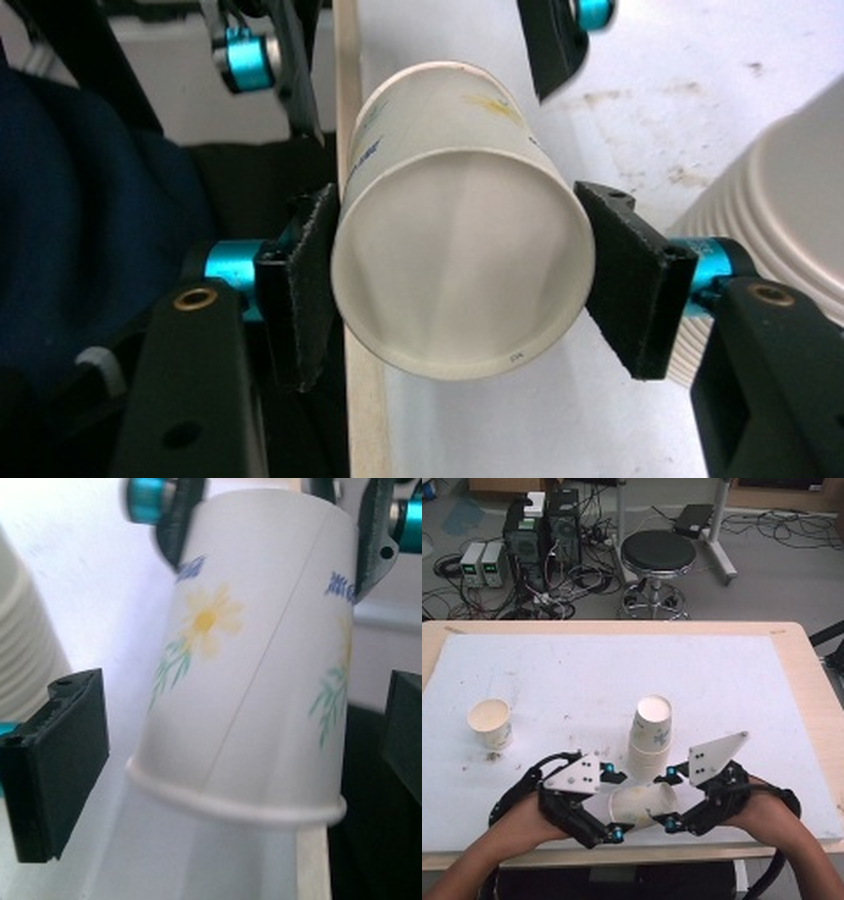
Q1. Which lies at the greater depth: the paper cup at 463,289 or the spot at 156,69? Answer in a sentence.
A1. Comparing the paper cup at 463,289 with the spot at 156,69, the object at greater depth is the spot at 156,69.

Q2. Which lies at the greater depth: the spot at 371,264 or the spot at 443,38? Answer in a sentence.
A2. Comparing the spot at 371,264 with the spot at 443,38, the object at greater depth is the spot at 443,38.

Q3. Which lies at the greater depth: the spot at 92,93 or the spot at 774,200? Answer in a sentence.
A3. Comparing the spot at 92,93 with the spot at 774,200, the object at greater depth is the spot at 92,93.

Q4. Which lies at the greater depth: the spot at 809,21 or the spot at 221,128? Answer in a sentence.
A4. Comparing the spot at 809,21 with the spot at 221,128, the object at greater depth is the spot at 221,128.

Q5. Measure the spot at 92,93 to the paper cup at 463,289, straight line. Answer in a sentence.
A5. In the real scene, the spot at 92,93 and the paper cup at 463,289 are separated by 14.9 in, point to point.

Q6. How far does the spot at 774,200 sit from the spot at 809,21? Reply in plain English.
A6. Straight-line distance, the spot at 809,21 to the spot at 774,200: 11.7 in.

